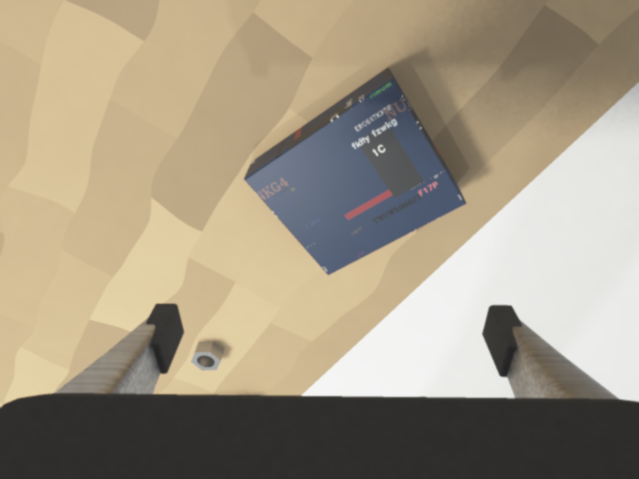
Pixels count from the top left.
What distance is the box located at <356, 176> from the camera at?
7.9 inches
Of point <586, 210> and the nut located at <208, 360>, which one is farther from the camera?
the nut located at <208, 360>
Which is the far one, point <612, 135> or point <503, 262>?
point <503, 262>
